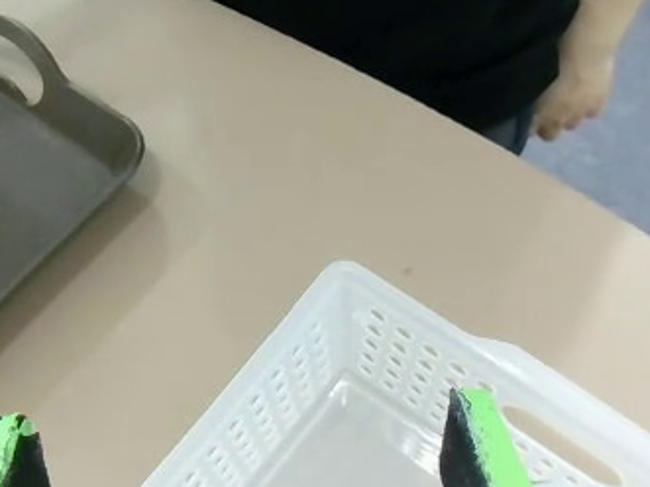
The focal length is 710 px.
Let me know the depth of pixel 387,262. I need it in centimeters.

36.4 cm

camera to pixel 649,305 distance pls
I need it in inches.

13.7 in

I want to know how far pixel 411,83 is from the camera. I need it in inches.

19.0 in

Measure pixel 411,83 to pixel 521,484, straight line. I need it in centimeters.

40.6 cm

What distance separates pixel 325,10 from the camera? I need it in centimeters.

45.7 cm

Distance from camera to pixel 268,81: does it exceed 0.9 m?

No

